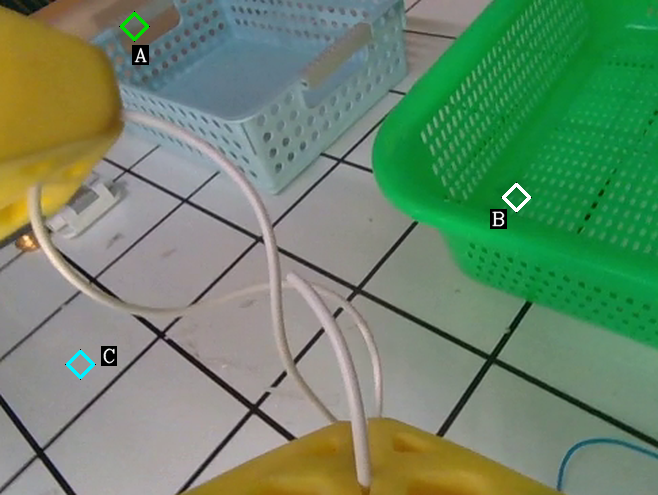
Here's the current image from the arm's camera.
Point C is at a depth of 379 mm.
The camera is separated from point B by 366 mm.
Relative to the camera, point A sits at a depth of 583 mm.
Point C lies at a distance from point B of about 326 mm.
